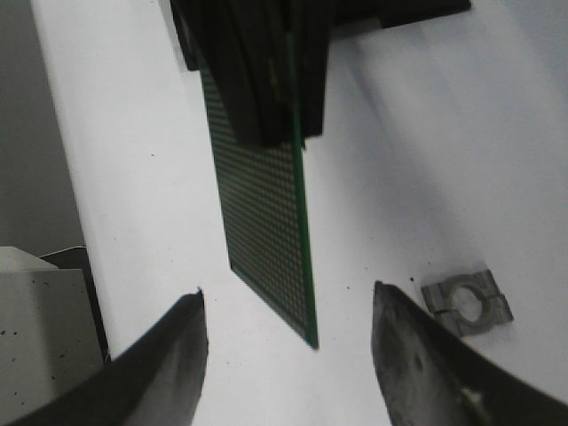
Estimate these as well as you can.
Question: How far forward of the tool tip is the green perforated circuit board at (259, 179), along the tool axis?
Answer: Close to 0.025 m.

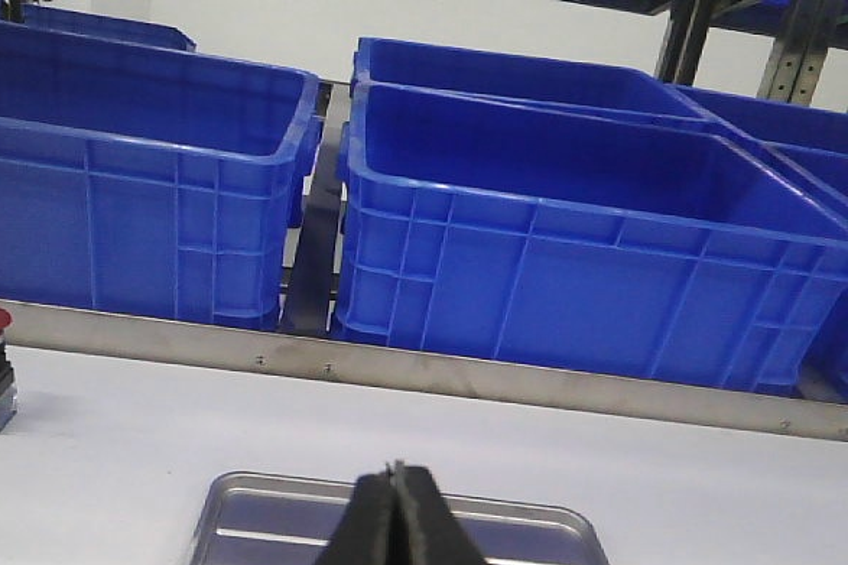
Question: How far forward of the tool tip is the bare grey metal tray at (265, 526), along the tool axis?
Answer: Close to 0.248 m.

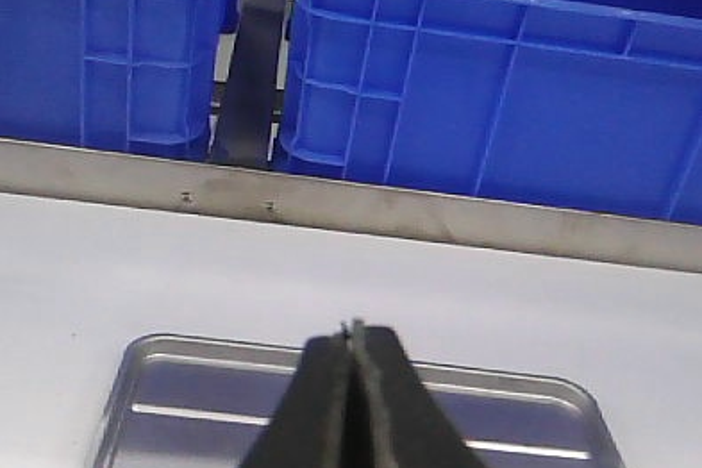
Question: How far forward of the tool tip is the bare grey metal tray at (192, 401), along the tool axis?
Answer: Close to 0.249 m.

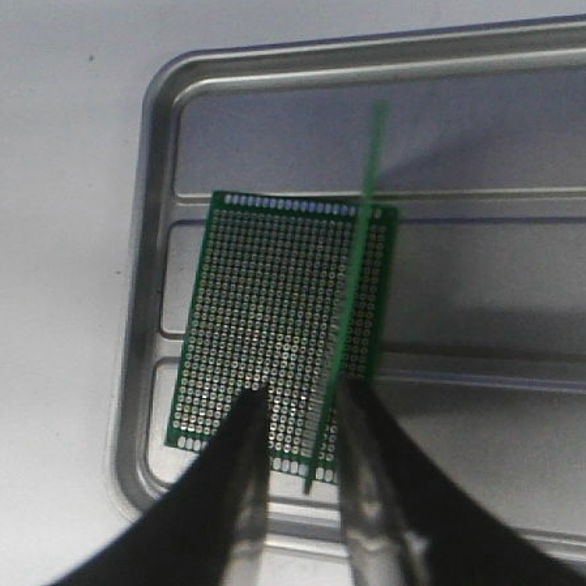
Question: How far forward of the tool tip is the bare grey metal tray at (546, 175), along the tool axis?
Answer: Close to 0.080 m.

